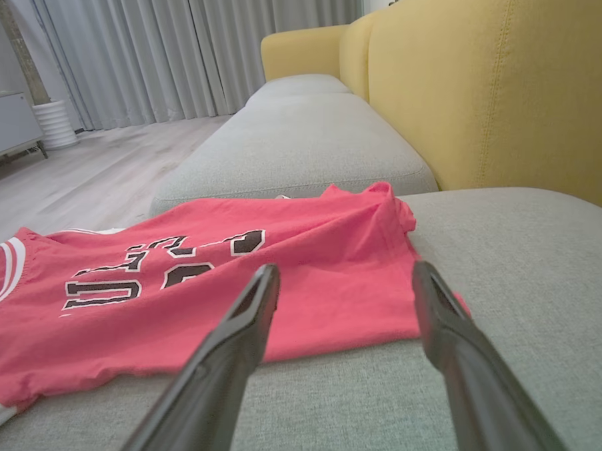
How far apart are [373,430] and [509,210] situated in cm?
29.6

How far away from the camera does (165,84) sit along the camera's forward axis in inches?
135.41

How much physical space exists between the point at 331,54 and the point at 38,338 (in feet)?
8.838

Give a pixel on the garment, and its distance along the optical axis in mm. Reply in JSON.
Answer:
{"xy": [214, 294], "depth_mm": 242}

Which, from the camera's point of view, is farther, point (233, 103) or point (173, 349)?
point (233, 103)

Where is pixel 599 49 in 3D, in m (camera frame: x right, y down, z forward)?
(0.410, -0.247, 0.410)

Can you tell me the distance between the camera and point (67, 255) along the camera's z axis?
315 millimetres

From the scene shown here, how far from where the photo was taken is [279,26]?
10.486 feet

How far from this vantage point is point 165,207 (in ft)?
2.047

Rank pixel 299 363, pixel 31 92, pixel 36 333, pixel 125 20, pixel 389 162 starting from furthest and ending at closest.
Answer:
pixel 125 20 > pixel 31 92 > pixel 389 162 > pixel 36 333 > pixel 299 363

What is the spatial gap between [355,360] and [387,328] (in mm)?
28

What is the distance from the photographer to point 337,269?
26.0 cm

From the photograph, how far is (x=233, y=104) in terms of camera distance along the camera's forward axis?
11.487 feet

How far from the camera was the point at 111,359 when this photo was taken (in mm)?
211

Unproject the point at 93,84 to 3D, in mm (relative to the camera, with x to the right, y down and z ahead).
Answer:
(-1982, -1351, 3442)

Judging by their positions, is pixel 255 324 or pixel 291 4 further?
pixel 291 4

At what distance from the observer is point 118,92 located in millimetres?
3476

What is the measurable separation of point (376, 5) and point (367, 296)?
2.790 m
